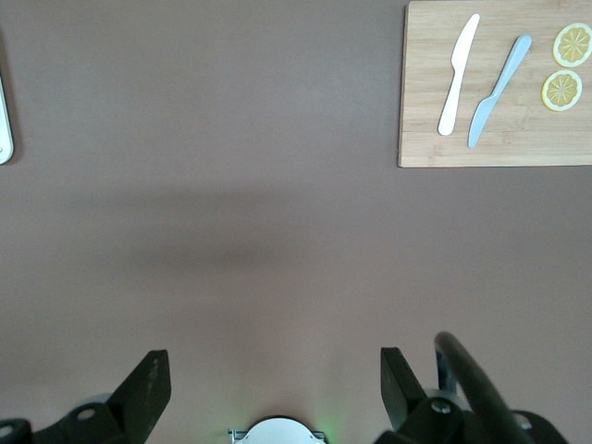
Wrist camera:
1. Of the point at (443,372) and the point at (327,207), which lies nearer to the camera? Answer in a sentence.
That would be the point at (443,372).
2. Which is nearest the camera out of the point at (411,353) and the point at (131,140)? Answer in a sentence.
The point at (131,140) is nearer the lens.
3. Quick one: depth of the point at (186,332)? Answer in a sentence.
I'd say 645mm.
